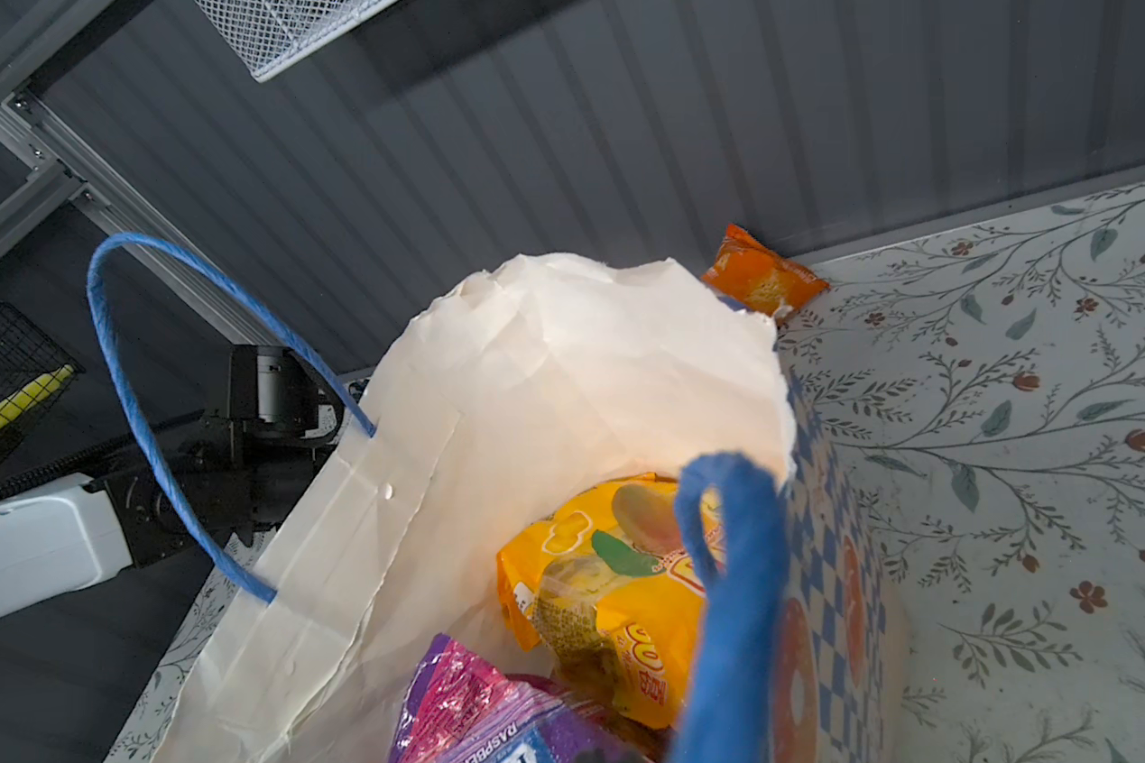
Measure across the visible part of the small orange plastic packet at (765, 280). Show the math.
True size ≈ 9.3 cm
Edge pixels: (718, 252), (803, 304)
Size in pixels = sqrt((803 - 718)^2 + (304 - 252)^2) = 100 px
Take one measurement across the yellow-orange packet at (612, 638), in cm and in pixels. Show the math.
True size ≈ 11.7 cm
Edge pixels: (576, 496), (634, 720)
Size in pixels = sqrt((634 - 576)^2 + (720 - 496)^2) = 231 px
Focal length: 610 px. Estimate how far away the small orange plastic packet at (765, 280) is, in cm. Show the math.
Depth = focal length * true size / size in pixels = 610 * 9.3 / 100 = 56.7 cm
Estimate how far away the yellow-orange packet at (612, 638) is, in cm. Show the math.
Depth = focal length * true size / size in pixels = 610 * 11.7 / 231 = 30.9 cm
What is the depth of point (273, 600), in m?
0.231
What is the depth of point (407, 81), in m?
0.577
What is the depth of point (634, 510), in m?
0.331
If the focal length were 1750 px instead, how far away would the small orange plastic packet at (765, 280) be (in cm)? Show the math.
Depth = focal length * true size / size in pixels = 1750 * 9.3 / 100 = 162.8 cm
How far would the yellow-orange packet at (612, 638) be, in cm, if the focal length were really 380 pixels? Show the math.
Depth = focal length * true size / size in pixels = 380 * 11.7 / 231 = 19.2 cm
